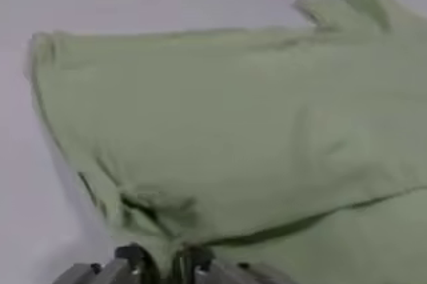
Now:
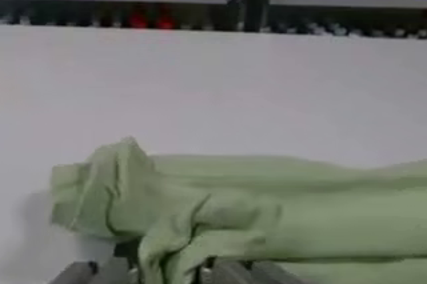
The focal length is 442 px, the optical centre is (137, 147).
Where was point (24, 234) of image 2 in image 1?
[15, 178]
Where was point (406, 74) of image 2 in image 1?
[288, 3]
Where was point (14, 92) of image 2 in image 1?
out of view
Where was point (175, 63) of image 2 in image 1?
[96, 1]
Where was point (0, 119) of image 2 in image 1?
out of view
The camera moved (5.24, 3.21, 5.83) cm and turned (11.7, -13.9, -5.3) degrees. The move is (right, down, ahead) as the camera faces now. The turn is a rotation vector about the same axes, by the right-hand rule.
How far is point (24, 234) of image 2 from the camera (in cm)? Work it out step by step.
Same point in image 1: (15, 178)
Lens distortion: small
Without the rotation = (15, 178) rotated by (-11.7, 13.9, 5.3) degrees = (117, 262)
Parallax in x = 117 - 24 = 93 px
Pixels from centre = 117 - 137 = -20 px
Depth = (focal length × move right - pixels from centre × move ahead) / parallax = (442 × 5.24 - (-20) × 5.83) / 93 = (2316.08 - (-116.6)) / 93 = 2432.68 / 93 = 26.2 cm
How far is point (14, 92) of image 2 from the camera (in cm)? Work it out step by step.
Same point in image 1: out of view, so can't triangulate
Depth ≈ 42.7 cm
